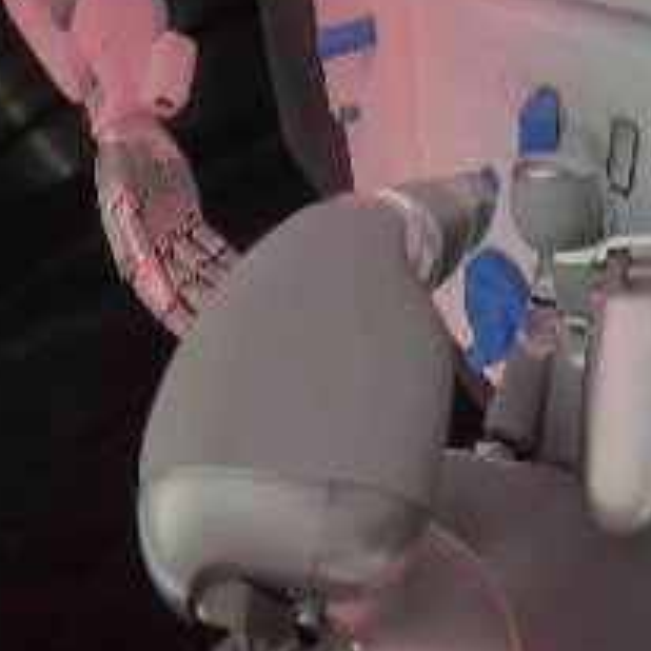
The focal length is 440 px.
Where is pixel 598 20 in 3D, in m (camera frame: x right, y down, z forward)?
(0.090, -0.082, 0.106)

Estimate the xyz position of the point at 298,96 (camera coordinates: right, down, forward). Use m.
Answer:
(-0.043, -0.229, 0.515)

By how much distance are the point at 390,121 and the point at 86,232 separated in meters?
1.20

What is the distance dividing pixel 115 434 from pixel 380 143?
2.434 feet

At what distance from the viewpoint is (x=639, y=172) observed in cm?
11.1

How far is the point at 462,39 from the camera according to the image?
17.7 cm

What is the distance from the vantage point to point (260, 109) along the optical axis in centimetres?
116.0

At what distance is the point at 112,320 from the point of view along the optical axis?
98.2cm

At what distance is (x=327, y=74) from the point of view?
341 millimetres

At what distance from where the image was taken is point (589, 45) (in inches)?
4.38

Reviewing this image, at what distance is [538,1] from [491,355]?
164 millimetres

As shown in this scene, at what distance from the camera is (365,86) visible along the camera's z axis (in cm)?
28.8

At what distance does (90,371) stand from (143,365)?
0.470ft

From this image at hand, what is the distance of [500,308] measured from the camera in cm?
21.6

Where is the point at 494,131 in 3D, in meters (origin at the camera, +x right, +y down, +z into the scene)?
(0.078, -0.073, 0.179)

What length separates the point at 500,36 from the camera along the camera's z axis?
15.1 cm

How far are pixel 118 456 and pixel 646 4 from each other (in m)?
0.90
